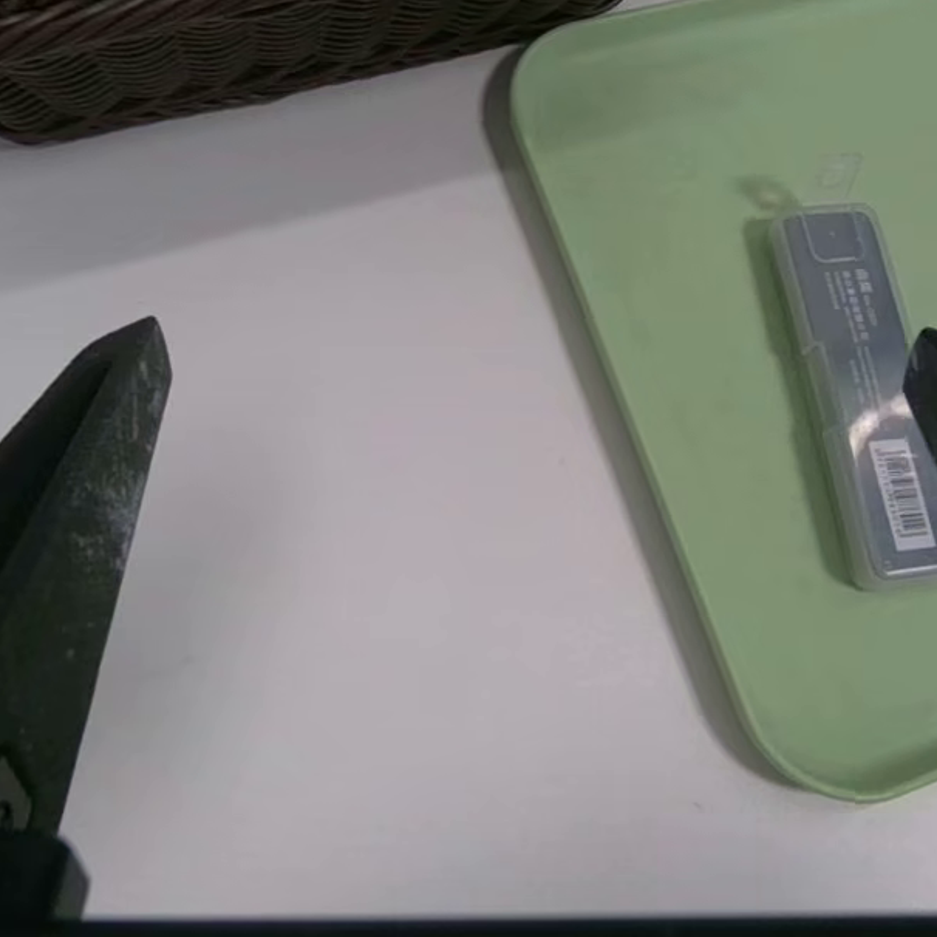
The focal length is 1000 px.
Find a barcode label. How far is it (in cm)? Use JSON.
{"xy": [896, 470], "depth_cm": 30.2}
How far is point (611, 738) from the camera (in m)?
0.286
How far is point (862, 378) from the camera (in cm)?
31.2
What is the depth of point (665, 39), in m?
0.368
